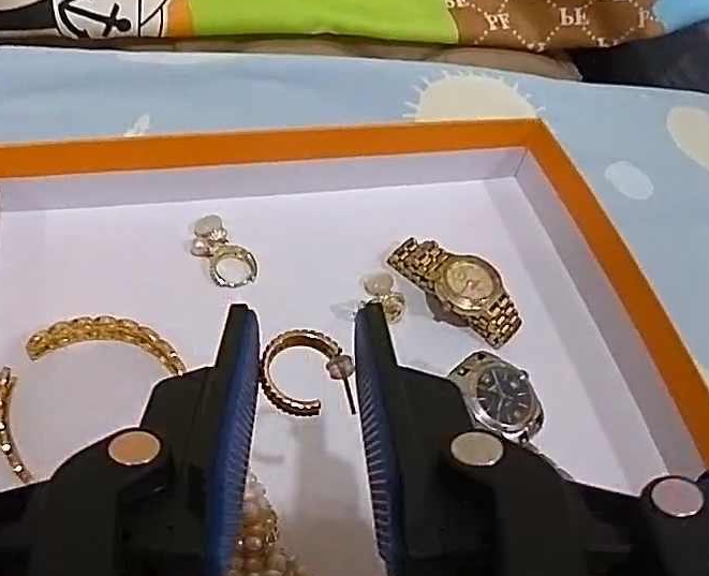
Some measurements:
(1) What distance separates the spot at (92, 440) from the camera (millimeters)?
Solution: 169 mm.
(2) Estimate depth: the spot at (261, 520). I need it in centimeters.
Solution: 15.8 cm.
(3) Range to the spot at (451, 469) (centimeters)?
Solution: 8.2 cm.
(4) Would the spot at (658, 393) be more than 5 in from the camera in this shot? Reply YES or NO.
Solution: YES.
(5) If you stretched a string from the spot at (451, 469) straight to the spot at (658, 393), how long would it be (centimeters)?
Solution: 14.9 cm.
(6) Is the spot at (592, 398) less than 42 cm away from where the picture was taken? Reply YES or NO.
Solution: YES.
